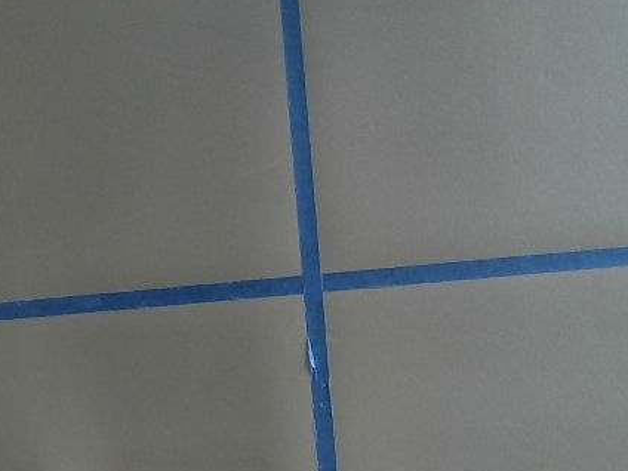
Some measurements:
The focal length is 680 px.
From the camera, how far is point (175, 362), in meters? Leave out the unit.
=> 0.366
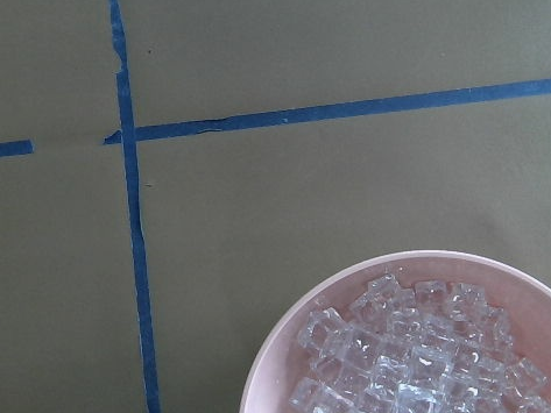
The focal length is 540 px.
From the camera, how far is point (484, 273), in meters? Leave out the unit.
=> 0.295
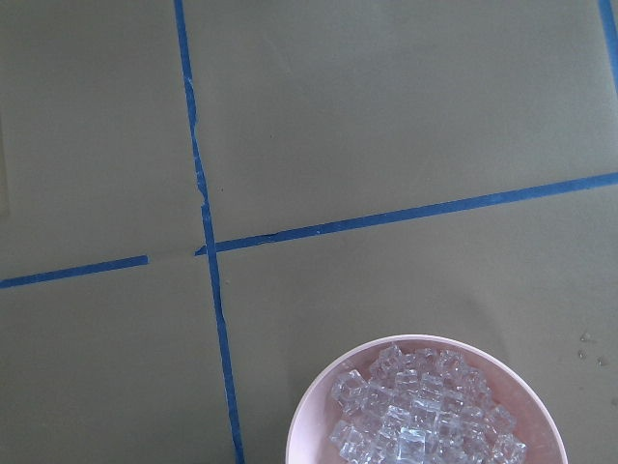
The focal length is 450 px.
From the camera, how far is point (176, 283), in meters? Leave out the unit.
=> 0.471
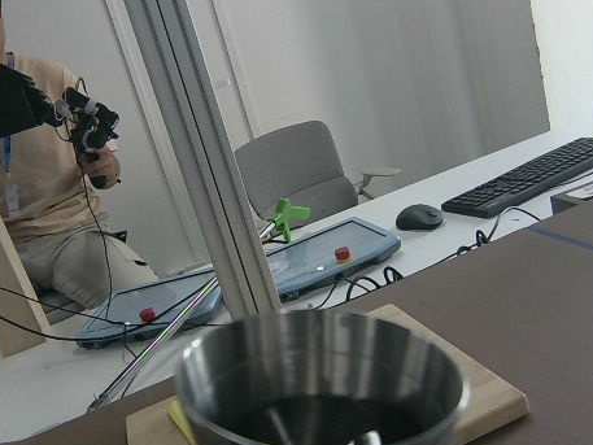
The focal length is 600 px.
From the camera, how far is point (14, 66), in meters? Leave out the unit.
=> 1.712
